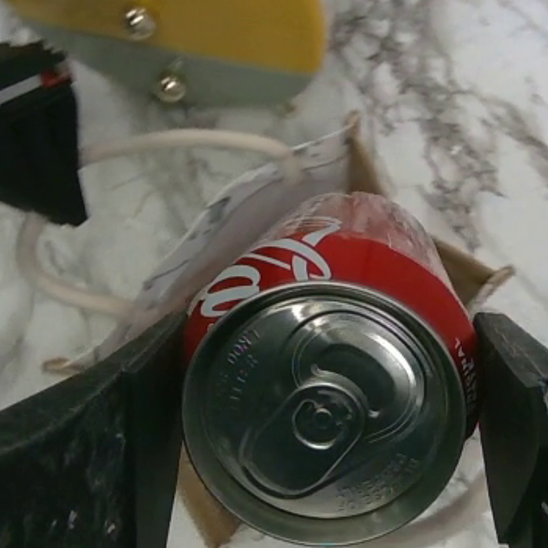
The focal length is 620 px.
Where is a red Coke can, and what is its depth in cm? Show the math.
Pixel: (332, 398)
Endpoints: (209, 486), (449, 284)
Size in the image = sqrt((449 - 209)^2 + (486 - 284)^2) = 314 px
True size ≈ 6.3 cm
Distance from the camera = focal length * true size / size in the image = 620 * 6.3 / 314 = 12.4 cm
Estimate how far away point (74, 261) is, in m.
0.479
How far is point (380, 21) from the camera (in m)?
0.542
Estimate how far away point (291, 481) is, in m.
0.116
